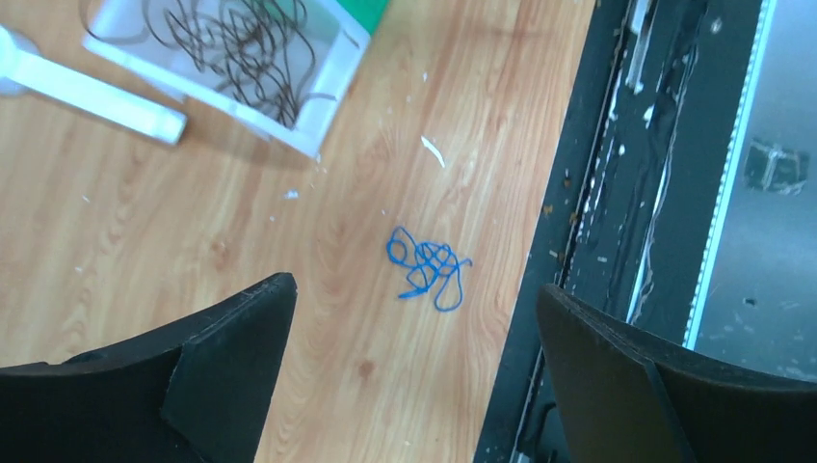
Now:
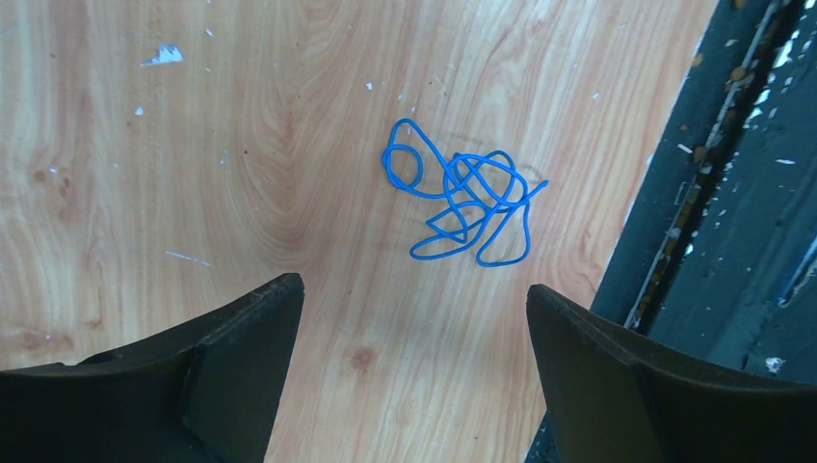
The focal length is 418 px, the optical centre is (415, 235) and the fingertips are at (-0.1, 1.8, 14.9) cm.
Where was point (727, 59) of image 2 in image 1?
[567, 209]
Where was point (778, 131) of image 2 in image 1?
[594, 243]
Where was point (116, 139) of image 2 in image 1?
[257, 230]
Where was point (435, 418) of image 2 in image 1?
[409, 420]
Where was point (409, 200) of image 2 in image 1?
[399, 270]
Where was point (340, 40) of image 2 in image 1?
[371, 191]
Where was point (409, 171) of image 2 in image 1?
[400, 254]
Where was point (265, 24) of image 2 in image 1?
[338, 184]
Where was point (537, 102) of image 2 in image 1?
[465, 223]
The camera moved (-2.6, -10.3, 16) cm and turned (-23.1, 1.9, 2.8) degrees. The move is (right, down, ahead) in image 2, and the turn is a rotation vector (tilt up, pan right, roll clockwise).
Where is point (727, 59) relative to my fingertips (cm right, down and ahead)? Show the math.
Match in image 1: (567, 209)
Lens distortion: small
With the camera's turn undone = (567, 209) rotated by (23.1, -1.9, -2.8) degrees = (562, 18)
Shift in x = 562 - 727 = -165 px
Pixels from centre = 562 - 415 = 147 px
Depth = (focal length * move right - pixels from centre * move ahead) / shift = (418 * (-2.6) - 147 * 16) / (-165) = (-1086.8 - 2352) / (-165) = -3438.8 / (-165) = 20.8 cm
Right of the camera ~ 15.8 cm
Down from the camera ~ -8.9 cm
Offset = (right, down, depth) - fingertips = (15.8, -8.9, 20.8) - (-0.1, 1.8, 14.9) = (15.9, -10.7, 5.9) cm
Between the fingers? no
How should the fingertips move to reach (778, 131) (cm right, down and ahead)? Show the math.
Match in image 1: (594, 243)
Lens distortion: small
With the camera's turn undone = (594, 243) rotated by (23.1, -1.9, -2.8) degrees = (587, 58)
Shift in x = 587 - 778 = -191 px
Pixels from centre = 587 - 415 = 172 px
Depth = (focal length * move right - pixels from centre * move ahead) / shift = (418 * (-2.6) - 172 * 16) / (-191) = (-1086.8 - 2752) / (-191) = -3838.8 / (-191) = 20.1 cm
Right of the camera ~ 17.8 cm
Down from the camera ~ -5.1 cm
Offset = (right, down, depth) - fingertips = (17.8, -5.1, 20.1) - (-0.1, 1.8, 14.9) = (17.9, -6.9, 5.2) cm
Between the fingers? no
